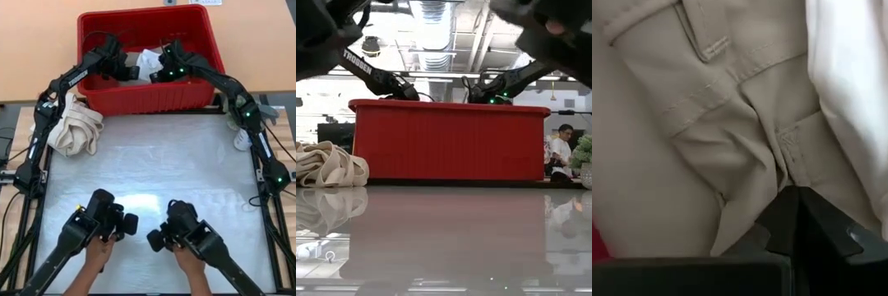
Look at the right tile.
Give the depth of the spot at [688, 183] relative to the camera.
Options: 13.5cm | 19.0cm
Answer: 13.5cm
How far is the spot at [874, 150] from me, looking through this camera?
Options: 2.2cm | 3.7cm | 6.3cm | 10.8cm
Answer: 10.8cm
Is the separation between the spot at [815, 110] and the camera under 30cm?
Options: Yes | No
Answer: Yes
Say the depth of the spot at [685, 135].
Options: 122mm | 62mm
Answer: 122mm
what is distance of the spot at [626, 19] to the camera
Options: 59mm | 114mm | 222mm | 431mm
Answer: 114mm
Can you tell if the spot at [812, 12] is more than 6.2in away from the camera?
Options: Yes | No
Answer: No
